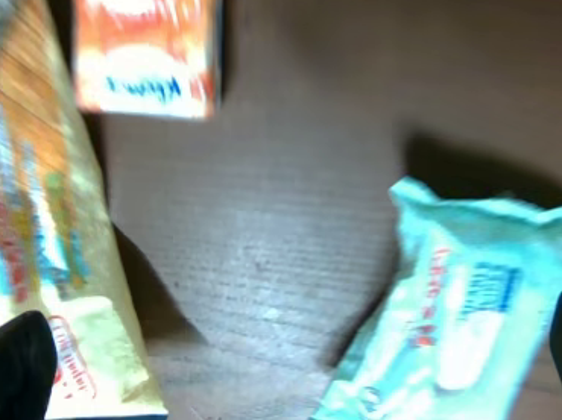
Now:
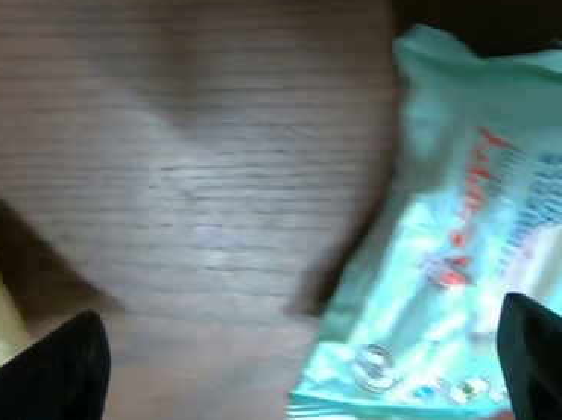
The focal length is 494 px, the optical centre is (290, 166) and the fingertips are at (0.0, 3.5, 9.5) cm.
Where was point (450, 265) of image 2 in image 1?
[422, 331]
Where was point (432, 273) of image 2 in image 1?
[410, 336]
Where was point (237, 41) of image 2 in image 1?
[299, 174]
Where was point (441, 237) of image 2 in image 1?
[415, 311]
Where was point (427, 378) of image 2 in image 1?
[407, 415]
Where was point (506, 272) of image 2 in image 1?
[457, 339]
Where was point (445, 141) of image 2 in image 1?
[417, 249]
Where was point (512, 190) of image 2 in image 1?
[459, 283]
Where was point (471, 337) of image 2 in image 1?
[435, 386]
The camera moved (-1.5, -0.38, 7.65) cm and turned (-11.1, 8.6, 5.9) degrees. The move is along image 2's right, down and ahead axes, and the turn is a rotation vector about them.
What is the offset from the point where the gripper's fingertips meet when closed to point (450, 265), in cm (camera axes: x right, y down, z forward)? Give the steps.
In image 1: (422, 331)
Lens distortion: small
Corrected for the turn = (422, 331) rotated by (11.1, -8.6, -5.9) degrees = (352, 217)
Shift in x = 352 - 450 = -98 px
Pixels from centre = 352 - 290 = 62 px
Depth = (focal length × move right - pixels from centre × move ahead) / shift = (494 × (-1.5) - 62 × 7.65) / (-98) = (-741 - 474.3) / (-98) = -1215.3 / (-98) = 12.4 cm
Right of the camera = (x - centre x) × depth / focal length = (450 - 290) × 12.4 / 494 = 4.0 cm
Down from the camera = (y - centre y) × depth / focal length = (265 - 166) × 12.4 / 494 = 2.5 cm
Offset = (right, down, depth) - fingertips = (4.0, 2.5, 12.4) - (0.0, 3.5, 9.5) = (4.0, -1.0, 2.9) cm
Would closing now pinch that exact spot? no
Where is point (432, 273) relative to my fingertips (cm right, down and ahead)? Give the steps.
In image 1: (410, 336)
Lens distortion: small
Corrected for the turn = (410, 336) rotated by (11.1, -8.6, -5.9) degrees = (341, 223)
Shift in x = 341 - 432 = -91 px
Pixels from centre = 341 - 290 = 51 px
Depth = (focal length × move right - pixels from centre × move ahead) / shift = (494 × (-1.5) - 51 × 7.65) / (-91) = (-741 - 390.15) / (-91) = -1131.15 / (-91) = 12.4 cm
Right of the camera = (x - centre x) × depth / focal length = (432 - 290) × 12.4 / 494 = 3.6 cm
Down from the camera = (y - centre y) × depth / focal length = (273 - 166) × 12.4 / 494 = 2.7 cm
Offset = (right, down, depth) - fingertips = (3.6, 2.7, 12.4) - (0.0, 3.5, 9.5) = (3.6, -0.8, 2.9) cm
Would closing now pinch that exact spot? no
